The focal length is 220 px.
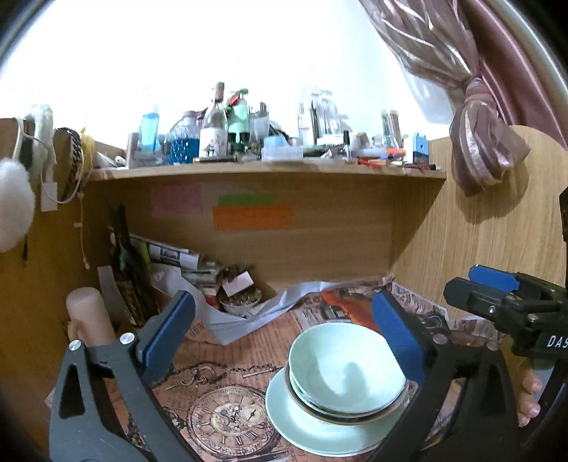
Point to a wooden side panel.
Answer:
(479, 248)

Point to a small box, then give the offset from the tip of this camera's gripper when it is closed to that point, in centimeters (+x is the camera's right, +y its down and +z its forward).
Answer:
[227, 288], offset (-12.9, 10.1, 34.7)

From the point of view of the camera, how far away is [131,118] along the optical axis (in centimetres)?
44.4

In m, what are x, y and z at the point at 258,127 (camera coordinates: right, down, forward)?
(-0.051, -0.210, 0.412)

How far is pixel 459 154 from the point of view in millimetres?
247

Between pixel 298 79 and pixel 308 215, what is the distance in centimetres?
38.7

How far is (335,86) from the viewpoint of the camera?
523 millimetres

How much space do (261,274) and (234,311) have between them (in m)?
0.132

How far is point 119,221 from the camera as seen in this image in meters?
0.291

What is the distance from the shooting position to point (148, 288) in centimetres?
32.6

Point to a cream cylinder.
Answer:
(88, 316)

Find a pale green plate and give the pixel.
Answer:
(302, 426)

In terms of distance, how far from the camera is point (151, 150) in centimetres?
36.7

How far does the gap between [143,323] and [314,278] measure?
440 mm

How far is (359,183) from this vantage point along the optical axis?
56.4 cm

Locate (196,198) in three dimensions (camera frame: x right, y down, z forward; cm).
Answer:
(-21.6, -7.7, 50.9)

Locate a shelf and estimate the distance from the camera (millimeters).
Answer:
(266, 170), 319 millimeters

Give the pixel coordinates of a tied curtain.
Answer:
(486, 149)

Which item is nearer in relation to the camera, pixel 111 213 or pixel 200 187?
pixel 111 213

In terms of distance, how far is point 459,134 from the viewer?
23.6 centimetres

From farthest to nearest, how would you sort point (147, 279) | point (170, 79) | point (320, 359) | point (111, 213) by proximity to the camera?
1. point (170, 79)
2. point (147, 279)
3. point (111, 213)
4. point (320, 359)

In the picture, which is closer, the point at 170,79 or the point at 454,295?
the point at 454,295

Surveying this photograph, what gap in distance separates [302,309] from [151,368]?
0.492m
